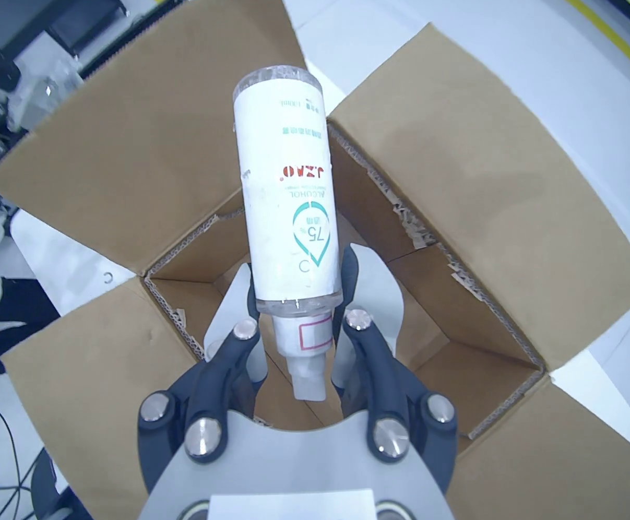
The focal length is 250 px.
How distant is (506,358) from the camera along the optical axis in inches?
10.12

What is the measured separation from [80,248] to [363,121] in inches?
18.81

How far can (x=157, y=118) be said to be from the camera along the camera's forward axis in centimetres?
17.2

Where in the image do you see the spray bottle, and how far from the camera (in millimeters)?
(286, 186), 98 millimeters

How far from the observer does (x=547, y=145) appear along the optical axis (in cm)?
20.3

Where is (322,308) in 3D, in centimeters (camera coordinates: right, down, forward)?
(0.2, 2.3, 10.7)

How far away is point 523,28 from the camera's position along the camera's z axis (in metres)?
1.155

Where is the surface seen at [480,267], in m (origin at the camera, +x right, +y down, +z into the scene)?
(0.138, 0.009, 0.214)

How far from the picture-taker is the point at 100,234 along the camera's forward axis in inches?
7.68

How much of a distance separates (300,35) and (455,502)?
5.167 feet

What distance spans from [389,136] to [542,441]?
278 mm

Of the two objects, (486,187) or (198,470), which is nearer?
(198,470)

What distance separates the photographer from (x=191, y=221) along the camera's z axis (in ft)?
0.778

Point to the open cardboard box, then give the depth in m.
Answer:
(155, 150), 0.184 m

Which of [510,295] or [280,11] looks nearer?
[280,11]

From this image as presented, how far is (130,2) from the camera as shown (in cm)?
117.4

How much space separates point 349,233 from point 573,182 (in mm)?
254

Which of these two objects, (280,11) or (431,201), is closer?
(280,11)

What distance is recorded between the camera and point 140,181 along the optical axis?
191 millimetres
